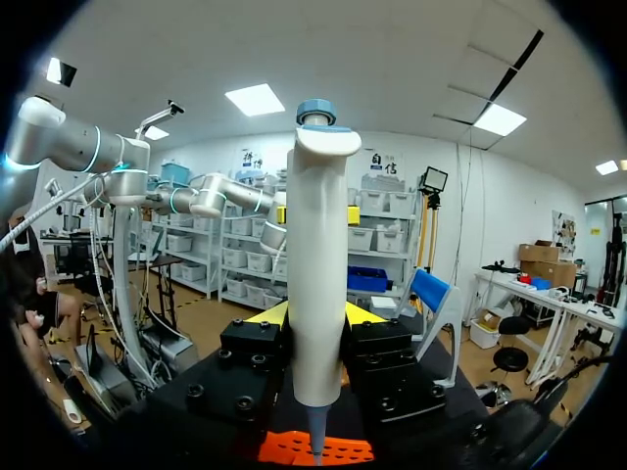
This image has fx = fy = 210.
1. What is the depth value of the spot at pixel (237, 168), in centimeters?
Around 309.6 centimeters
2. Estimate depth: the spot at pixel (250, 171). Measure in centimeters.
Around 303.7 centimeters
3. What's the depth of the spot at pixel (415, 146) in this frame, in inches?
Around 100.4 inches
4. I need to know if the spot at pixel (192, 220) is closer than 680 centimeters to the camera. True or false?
True
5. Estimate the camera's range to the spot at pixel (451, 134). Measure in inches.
Around 88.5 inches
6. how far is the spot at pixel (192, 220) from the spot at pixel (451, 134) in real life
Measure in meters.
Around 4.134 meters
